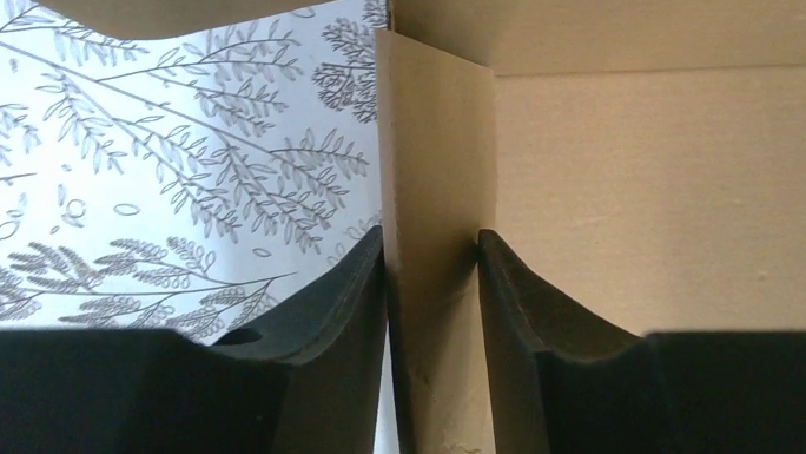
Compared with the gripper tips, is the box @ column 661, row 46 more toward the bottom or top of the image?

Top

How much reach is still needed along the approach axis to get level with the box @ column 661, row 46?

0.057 meters

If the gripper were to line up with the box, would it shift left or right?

Right

